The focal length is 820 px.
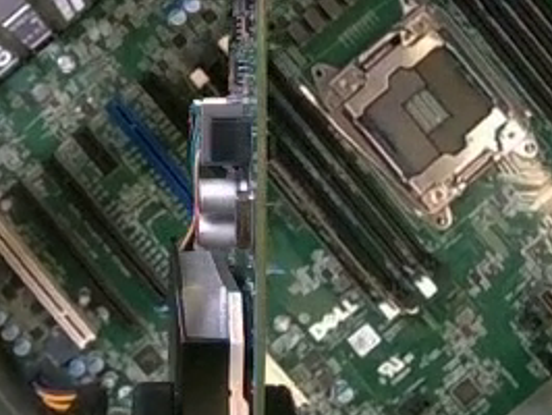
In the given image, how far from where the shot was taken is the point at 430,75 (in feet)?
1.342

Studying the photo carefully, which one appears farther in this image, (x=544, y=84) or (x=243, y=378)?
(x=544, y=84)

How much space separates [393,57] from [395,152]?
46 mm

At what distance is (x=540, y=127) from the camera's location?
42.1 centimetres

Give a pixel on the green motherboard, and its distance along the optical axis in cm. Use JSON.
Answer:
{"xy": [362, 173], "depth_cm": 40.6}

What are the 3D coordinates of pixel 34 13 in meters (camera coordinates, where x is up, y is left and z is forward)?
(0.077, 0.096, 0.314)

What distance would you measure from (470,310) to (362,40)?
142 millimetres

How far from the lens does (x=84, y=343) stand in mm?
381

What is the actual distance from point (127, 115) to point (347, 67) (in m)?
0.108

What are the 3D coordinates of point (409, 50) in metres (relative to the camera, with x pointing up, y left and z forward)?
(0.076, -0.063, 0.404)

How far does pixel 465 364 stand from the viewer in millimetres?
425

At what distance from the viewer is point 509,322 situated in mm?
427

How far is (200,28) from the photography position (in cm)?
39.0

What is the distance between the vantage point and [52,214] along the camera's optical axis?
0.385 meters

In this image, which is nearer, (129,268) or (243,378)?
(243,378)

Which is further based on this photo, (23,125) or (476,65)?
(476,65)

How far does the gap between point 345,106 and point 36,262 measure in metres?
0.165

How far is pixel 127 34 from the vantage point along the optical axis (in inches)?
15.19
